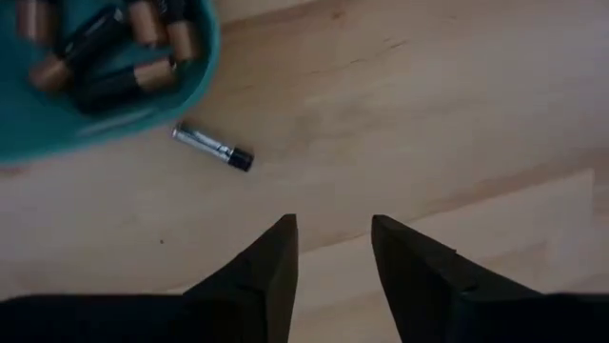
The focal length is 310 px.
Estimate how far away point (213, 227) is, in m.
0.184
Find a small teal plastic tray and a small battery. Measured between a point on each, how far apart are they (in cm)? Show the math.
Small teal plastic tray: at (45, 128), depth ≈ 12.6 cm
Small battery: at (102, 32), depth ≈ 13.6 cm
Gap in the image plane ≈ 4.7 cm
Depth gap = 13.6 − 12.6 = 1.0 cm
Total distance = √(gap in the image plane² + depth gap²) = √(4.7² + 1.0²) = 4.8 cm
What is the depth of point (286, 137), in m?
0.173
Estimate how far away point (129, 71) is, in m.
0.141
